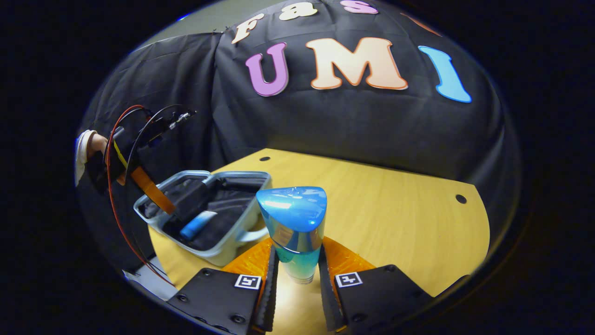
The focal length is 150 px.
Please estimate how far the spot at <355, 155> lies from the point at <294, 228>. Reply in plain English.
That's roughly 0.605 m.
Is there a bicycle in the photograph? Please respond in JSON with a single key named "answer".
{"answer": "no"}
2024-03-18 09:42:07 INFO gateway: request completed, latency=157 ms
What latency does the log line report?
The reported latency is 157 ms.
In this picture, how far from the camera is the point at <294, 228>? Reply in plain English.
Its depth is about 0.075 m.
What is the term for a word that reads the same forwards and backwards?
A palindrome
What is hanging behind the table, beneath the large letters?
It is a black cloth or curtain.
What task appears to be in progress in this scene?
Picking up or placing an item
